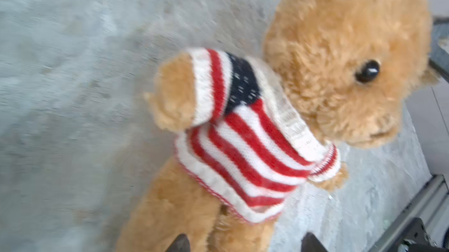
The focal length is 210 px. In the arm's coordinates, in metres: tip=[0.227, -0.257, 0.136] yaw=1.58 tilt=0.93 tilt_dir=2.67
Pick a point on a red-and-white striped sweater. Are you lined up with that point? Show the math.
Red-and-white striped sweater: at (247, 157)
Going straight down, the gripper lands at: (197, 231)
Error right in the picture ~ 0.016 m
Error up in the picture ~ 0.041 m
Picture right, in the arm's axes = (cos(yaw), sin(yaw)) = (cos(1.58), sin(1.58)) = (-0.009, 1.000)
Picture up, in the arm's axes = (-sin(yaw), cos(yaw)) = (-1.000, -0.009)
Move = error right * picture right + error up * picture up = 0.016 * (-0.009, 1.000) + 0.041 * (-1.000, -0.009) = (-0.041, 0.016) m
Target = tip + move = (0.227, -0.257) + (-0.041, 0.016) = (0.186, -0.241) m
Distance to move = sqrt((-0.041)**2 + 0.016**2) = 0.044 m
Lined up (within 0.02 m)? 0.044 >= 0.02, so no
